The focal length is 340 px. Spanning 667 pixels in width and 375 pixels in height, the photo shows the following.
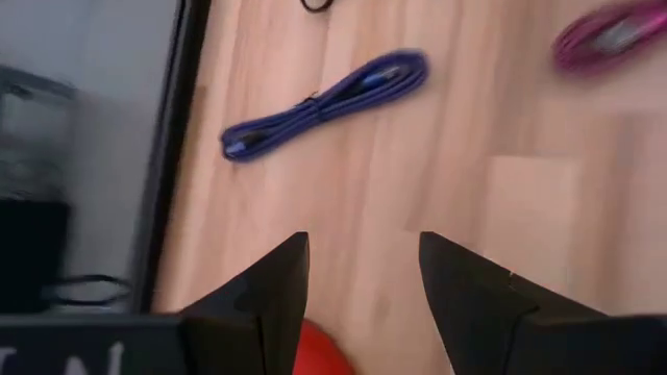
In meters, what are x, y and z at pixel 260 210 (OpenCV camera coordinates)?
(-0.058, 0.015, 0.257)

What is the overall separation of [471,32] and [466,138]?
0.063 m

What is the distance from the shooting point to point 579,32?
0.163m

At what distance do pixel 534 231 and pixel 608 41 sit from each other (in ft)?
0.312

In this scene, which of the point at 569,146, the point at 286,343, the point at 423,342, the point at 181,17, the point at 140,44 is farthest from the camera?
the point at 140,44

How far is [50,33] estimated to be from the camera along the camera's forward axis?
95.10 inches

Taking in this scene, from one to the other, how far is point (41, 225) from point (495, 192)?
238.9cm

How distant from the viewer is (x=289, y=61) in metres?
0.259

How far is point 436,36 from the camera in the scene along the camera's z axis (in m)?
0.208

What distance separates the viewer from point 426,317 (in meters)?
0.193

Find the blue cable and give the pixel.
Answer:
(328, 99)

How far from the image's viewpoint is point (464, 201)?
19.0 centimetres

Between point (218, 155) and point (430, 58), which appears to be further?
point (218, 155)

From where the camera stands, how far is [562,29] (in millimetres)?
176

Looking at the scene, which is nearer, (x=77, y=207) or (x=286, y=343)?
(x=286, y=343)

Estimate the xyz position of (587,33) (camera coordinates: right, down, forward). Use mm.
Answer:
(121, -76, 160)

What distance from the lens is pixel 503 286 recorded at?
0.069 meters

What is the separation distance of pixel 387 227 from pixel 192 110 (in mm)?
212
